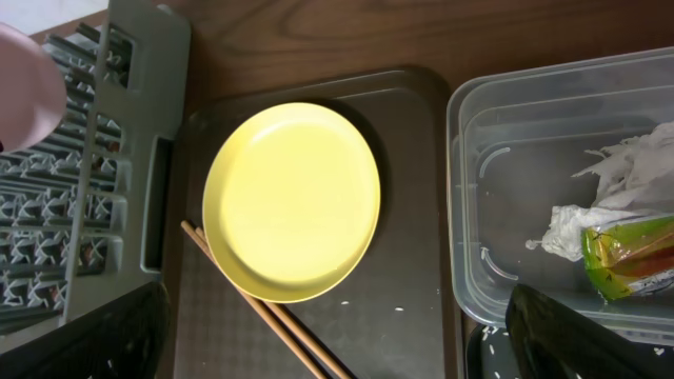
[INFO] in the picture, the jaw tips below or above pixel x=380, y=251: Below
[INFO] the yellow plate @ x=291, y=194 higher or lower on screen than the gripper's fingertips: Higher
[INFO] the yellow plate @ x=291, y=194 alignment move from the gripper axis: Left: 4.3 centimetres; down: 7.3 centimetres
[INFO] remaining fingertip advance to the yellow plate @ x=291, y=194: 23.0 centimetres
